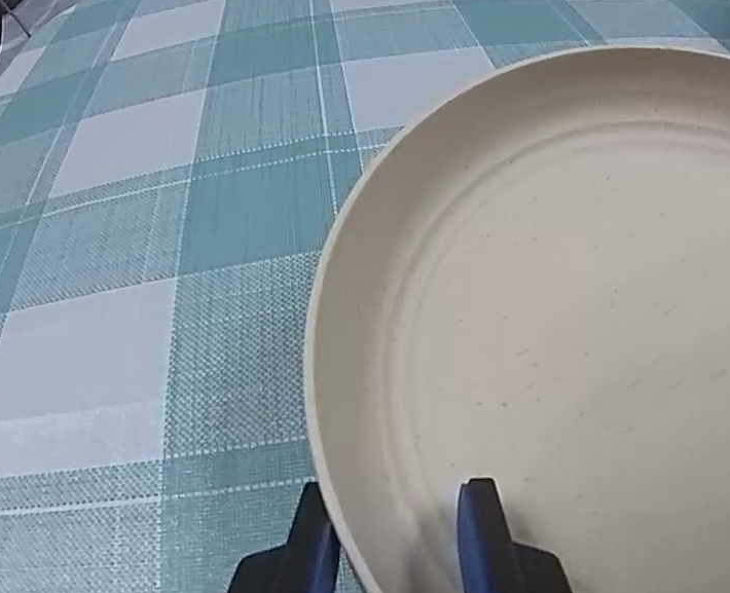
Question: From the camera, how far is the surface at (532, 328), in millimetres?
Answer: 157 mm

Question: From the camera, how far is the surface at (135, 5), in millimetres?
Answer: 452 mm

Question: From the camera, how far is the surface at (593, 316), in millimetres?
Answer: 158 mm

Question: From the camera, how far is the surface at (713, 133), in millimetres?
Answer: 175 mm

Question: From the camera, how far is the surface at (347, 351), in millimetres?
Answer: 136 mm

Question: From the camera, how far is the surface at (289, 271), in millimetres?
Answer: 222 mm

